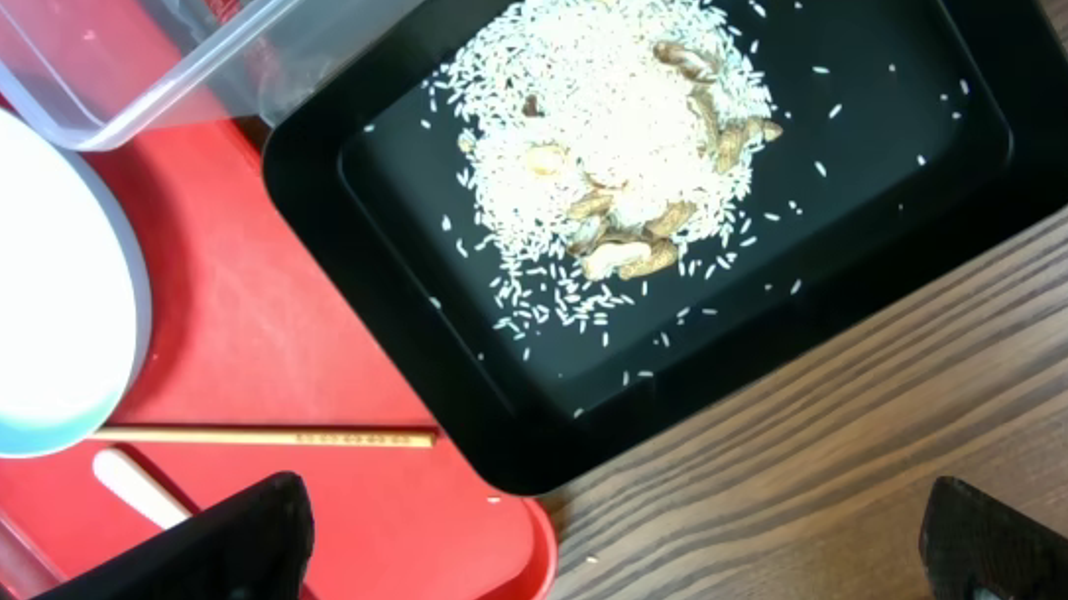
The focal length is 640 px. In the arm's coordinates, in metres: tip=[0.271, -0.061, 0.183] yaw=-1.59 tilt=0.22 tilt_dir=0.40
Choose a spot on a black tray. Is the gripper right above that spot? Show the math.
Black tray: pixel (899, 217)
Spot straight below the gripper: (657, 254)
Error right in the image ≈ 0.101 m
Error up in the image ≈ 0.018 m
Image right, in the arm's axes = (cos(yaw), sin(yaw)) = (cos(-1.59), sin(-1.59)) = (-0.019, -1.000)
Image up, in the arm's axes = (-sin(yaw), cos(yaw)) = (1.000, -0.019)
Move = error right · image right + error up · image up = 0.101 · (-0.019, -1.000) + 0.018 · (1.000, -0.019) = (0.016, -0.101) m
Target = tip + move = (0.271, -0.061) + (0.016, -0.101) = (0.287, -0.162) m
Length of the move = √(0.016² + (-0.101)²) = 0.102 m
Lined up (within 0.02 m)? 0.102 ≥ 0.02, so no
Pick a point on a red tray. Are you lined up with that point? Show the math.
Red tray: pixel (435, 555)
Spot straight below the gripper: (657, 254)
Error right in the image ≈ -0.114 m
Error up in the image ≈ -0.166 m
Image right, in the arm's axes = (cos(yaw), sin(yaw)) = (cos(-1.59), sin(-1.59)) = (-0.019, -1.000)
Image up, in the arm's axes = (-sin(yaw), cos(yaw)) = (1.000, -0.019)
Move = error right · image right + error up · image up = -0.114 · (-0.019, -1.000) + (-0.166) · (1.000, -0.019) = (-0.164, 0.117) m
Target = tip + move = (0.271, -0.061) + (-0.164, 0.117) = (0.107, 0.056) m
Length of the move = √((-0.164)² + 0.117²) = 0.201 m
Lined up (within 0.02 m)? 0.201 ≥ 0.02, so no
